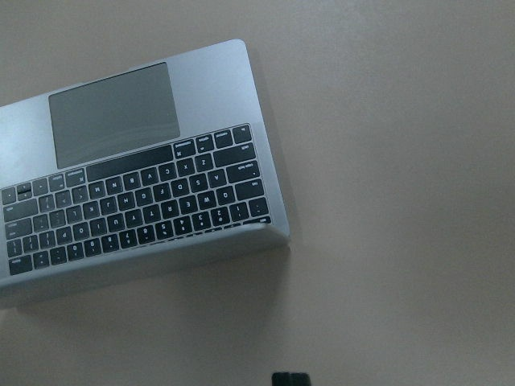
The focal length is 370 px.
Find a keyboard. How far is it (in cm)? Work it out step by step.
Location: (197, 185)
Edges: (5, 227), (259, 172)
Size in pixels = √((259 − 5)² + (227 − 172)²) = 260 px
Physical size ≈ 27.2 cm
Distance from the camera = focal length × physical size / size in pixels = 370 × 27.2 / 260 = 38.7 cm
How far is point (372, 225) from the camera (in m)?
0.35
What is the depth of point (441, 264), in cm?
33.3
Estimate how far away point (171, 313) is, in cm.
35.9
